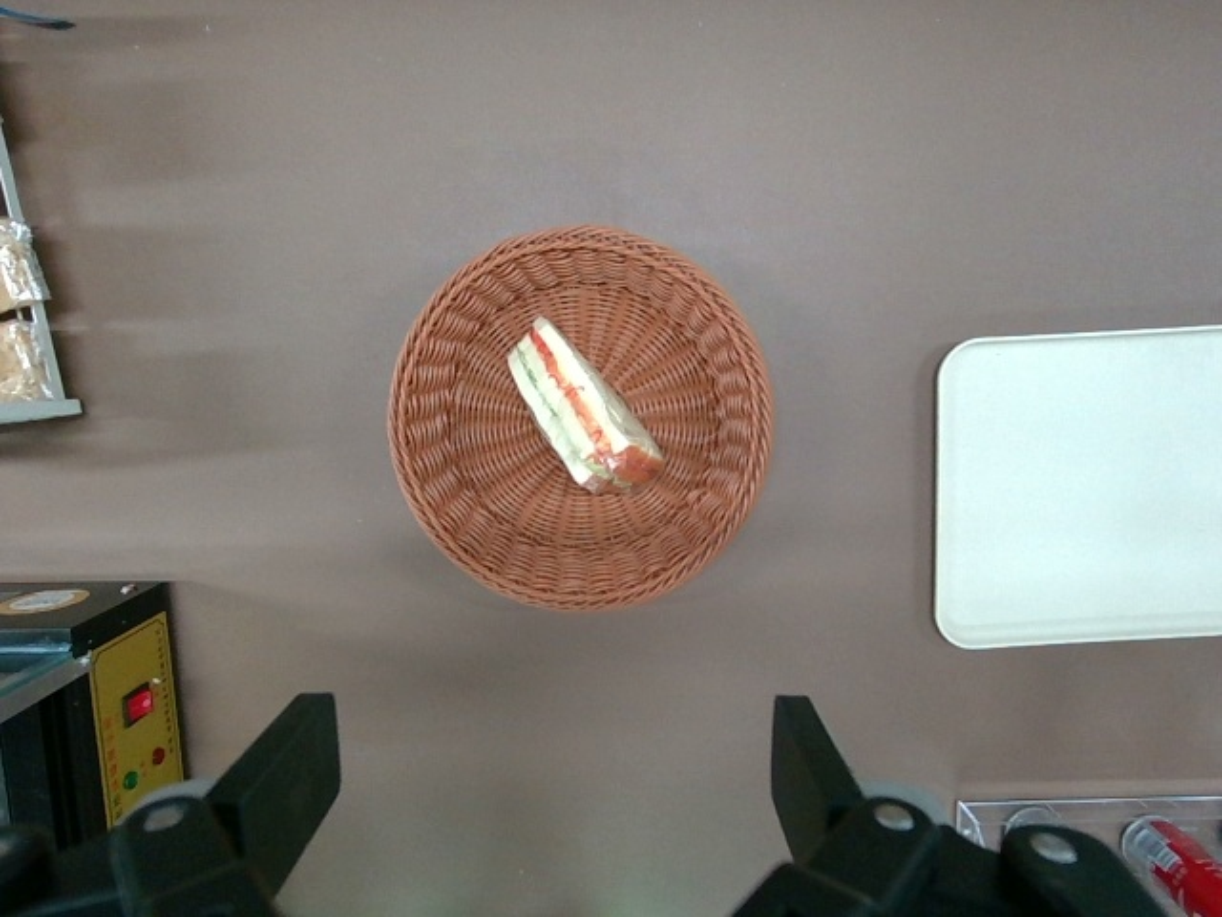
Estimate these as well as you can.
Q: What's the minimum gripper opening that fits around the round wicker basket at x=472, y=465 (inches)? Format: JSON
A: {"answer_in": 11.4}
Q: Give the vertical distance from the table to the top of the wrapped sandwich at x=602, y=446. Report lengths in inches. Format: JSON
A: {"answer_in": 5.0}
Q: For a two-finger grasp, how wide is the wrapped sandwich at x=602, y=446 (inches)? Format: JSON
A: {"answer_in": 2.2}
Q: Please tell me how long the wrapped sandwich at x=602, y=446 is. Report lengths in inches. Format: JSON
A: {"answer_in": 5.5}
